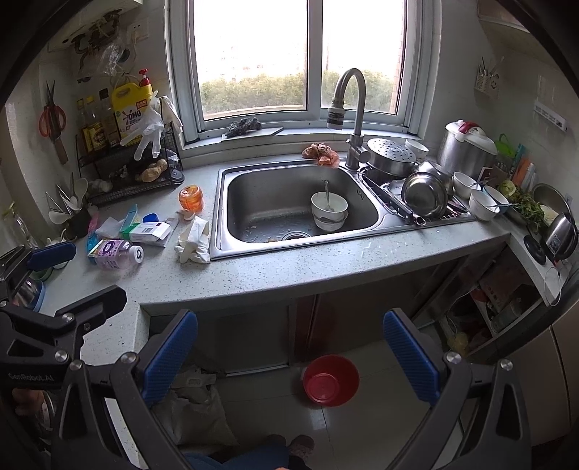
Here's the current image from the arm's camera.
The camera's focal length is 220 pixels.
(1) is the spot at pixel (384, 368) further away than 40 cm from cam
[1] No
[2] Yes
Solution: 2
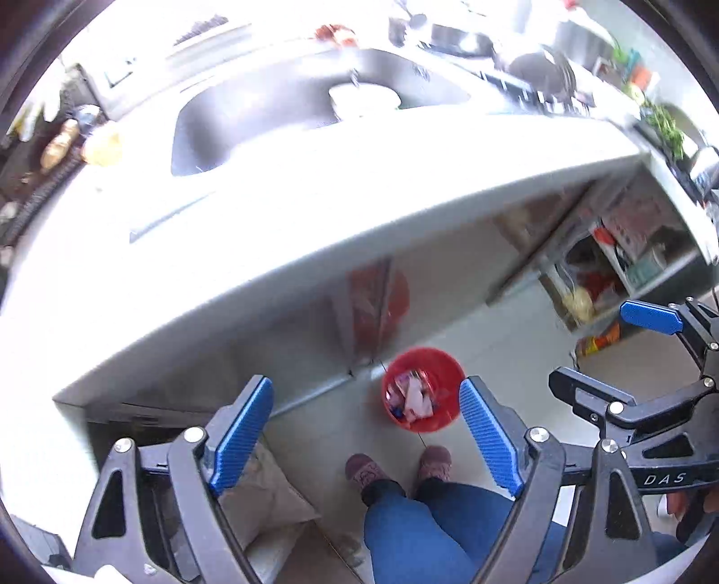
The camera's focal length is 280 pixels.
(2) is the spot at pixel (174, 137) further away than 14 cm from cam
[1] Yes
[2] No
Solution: 1
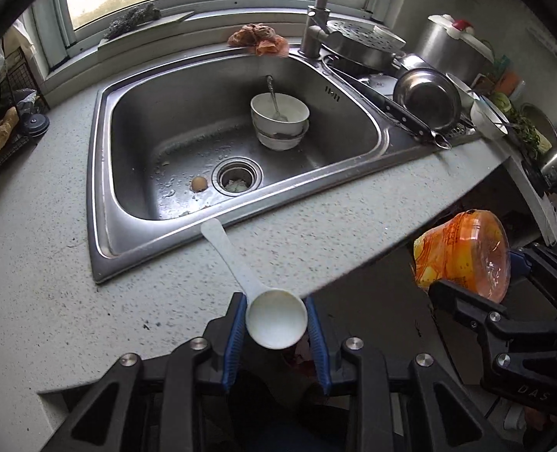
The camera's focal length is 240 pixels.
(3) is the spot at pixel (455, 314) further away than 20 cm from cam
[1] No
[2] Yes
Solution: 1
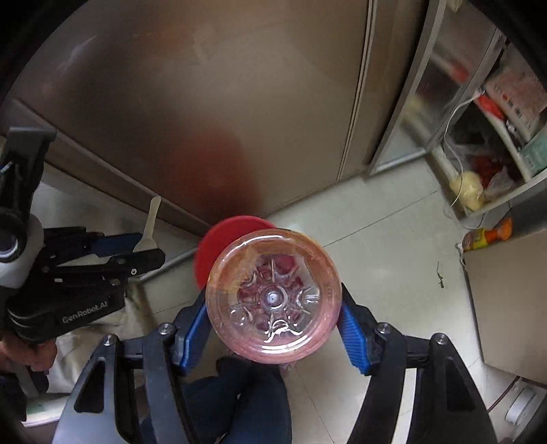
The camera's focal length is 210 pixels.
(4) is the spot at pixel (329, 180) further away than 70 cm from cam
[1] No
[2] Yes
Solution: 1
